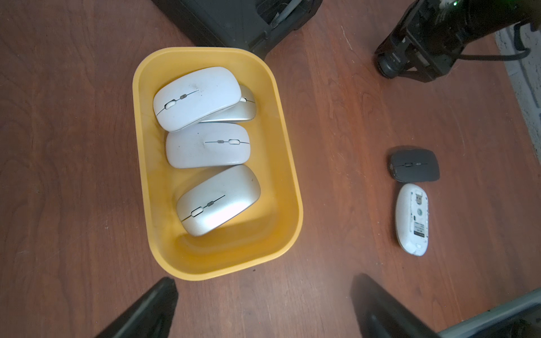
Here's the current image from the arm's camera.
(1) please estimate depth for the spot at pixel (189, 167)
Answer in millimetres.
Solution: 248 mm from the camera.
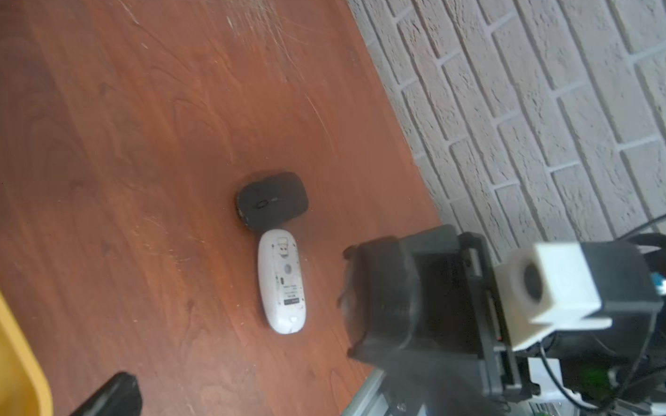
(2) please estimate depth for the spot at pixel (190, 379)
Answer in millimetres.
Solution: 285 mm from the camera.
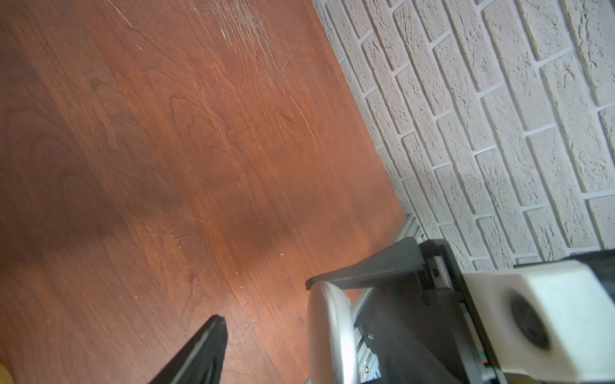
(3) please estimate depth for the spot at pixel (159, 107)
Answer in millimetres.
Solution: 270 mm from the camera.
